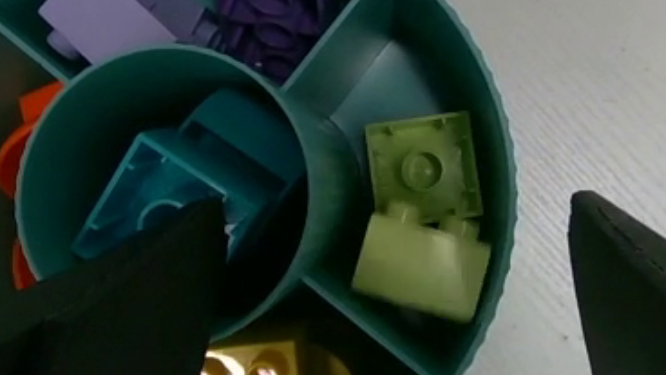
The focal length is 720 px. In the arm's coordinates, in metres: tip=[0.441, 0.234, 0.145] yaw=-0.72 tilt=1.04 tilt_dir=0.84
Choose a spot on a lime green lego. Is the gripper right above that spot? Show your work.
Lime green lego: at (424, 167)
Going straight down, the gripper lands at: (400, 216)
Offset right in the picture ≈ 0.007 m
Offset up in the picture ≈ 0.015 m
Picture right, in the arm's axes = (cos(yaw), sin(yaw)) = (cos(-0.72), sin(-0.72)) = (0.752, -0.659)
Picture up, in the arm's axes = (-sin(yaw), cos(yaw)) = (0.659, 0.752)
Move = offset right × picture right + offset up × picture up = 0.007 × (0.752, -0.659) + 0.015 × (0.659, 0.752) = (0.015, 0.007) m
Goal = tip + move = (0.441, 0.234) + (0.015, 0.007) = (0.456, 0.241) m
Distance to move = √(0.015² + 0.007²) = 0.017 m
Lined up (within 0.02 m)? 0.017 < 0.02, so yes
